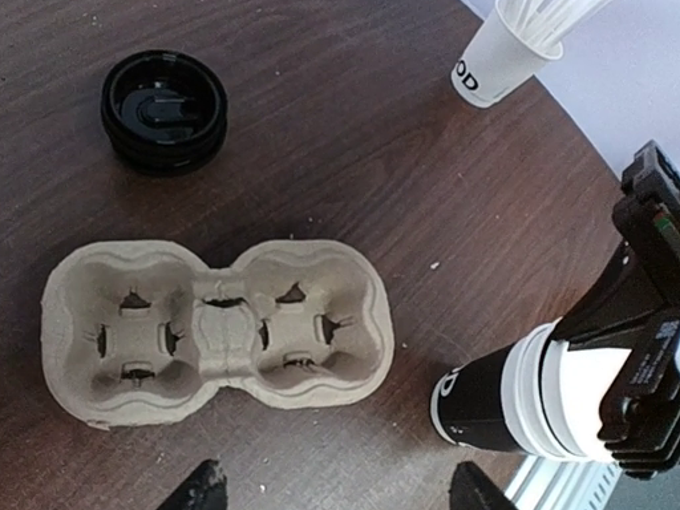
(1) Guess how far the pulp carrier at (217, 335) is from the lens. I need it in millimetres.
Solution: 246 millimetres
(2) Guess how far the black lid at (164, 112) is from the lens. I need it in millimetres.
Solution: 292 millimetres
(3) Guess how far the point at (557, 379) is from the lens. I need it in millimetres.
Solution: 203 millimetres
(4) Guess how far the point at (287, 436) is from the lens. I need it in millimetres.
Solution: 282 millimetres
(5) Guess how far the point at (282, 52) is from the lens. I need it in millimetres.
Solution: 398 millimetres
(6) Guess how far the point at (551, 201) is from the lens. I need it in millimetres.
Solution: 469 millimetres
